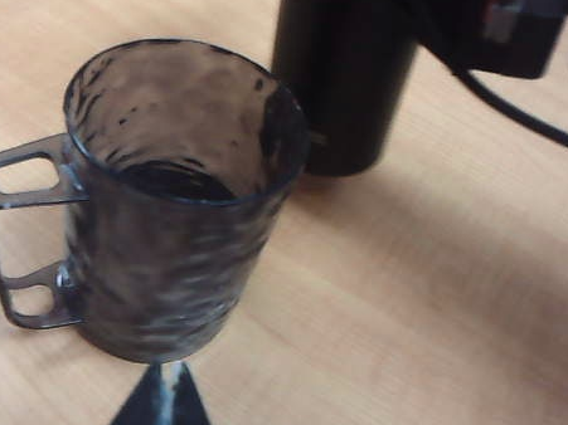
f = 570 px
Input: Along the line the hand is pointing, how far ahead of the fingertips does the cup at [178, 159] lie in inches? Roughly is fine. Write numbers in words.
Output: Six inches
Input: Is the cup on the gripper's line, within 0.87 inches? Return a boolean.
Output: False
